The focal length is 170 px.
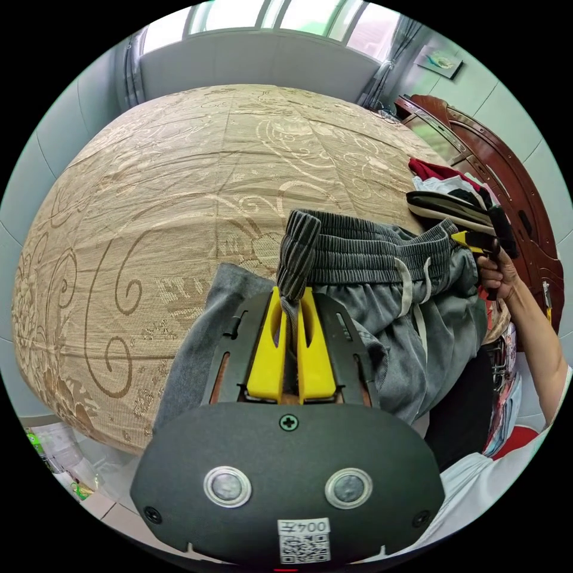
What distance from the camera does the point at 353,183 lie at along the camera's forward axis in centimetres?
33.2

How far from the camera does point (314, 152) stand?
0.333 meters

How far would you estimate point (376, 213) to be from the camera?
31.7 centimetres

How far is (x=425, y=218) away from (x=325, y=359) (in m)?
0.494

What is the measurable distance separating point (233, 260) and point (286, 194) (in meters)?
0.160

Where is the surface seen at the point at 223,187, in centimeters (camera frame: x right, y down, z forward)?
(-11.1, -17.9, 24.8)

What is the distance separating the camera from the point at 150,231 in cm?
19.9

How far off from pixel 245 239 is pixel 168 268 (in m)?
0.114

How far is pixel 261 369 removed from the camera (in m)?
0.070

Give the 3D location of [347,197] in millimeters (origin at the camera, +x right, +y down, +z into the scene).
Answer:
(118, -184, 289)

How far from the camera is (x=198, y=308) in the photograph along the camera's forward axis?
185mm

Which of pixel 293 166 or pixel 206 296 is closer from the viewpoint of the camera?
pixel 206 296

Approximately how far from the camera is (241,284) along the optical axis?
0.628 feet

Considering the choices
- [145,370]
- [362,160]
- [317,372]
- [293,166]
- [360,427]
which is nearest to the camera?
[360,427]

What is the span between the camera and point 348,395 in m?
0.060

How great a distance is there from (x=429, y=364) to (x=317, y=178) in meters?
0.408

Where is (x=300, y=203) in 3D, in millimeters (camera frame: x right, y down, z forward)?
(23, -154, 271)

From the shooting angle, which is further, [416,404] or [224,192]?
[224,192]

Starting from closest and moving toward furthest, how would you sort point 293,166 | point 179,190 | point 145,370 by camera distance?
point 145,370 < point 179,190 < point 293,166

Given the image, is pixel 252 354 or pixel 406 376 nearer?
pixel 252 354

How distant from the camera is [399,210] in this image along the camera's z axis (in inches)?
13.68

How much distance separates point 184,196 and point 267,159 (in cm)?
19.2

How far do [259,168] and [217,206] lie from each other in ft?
0.431
